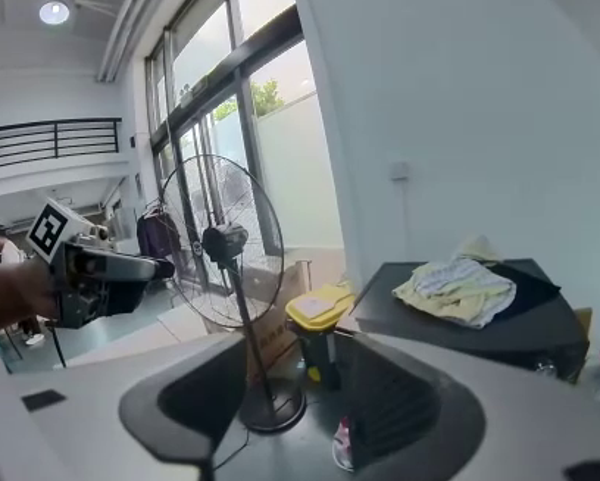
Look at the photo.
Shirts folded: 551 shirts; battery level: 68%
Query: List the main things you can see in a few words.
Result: Fan, yellow-lidded bin, cloth, black table, cardboard box, windows
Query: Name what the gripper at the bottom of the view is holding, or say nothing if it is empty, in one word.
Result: Nothing
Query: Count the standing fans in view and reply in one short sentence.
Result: There is one standing fan.
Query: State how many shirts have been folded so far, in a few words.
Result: 551 shirts
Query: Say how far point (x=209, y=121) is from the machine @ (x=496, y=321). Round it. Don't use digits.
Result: Three hundred centimetres.
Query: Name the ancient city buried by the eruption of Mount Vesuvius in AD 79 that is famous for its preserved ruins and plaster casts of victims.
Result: Pompeii
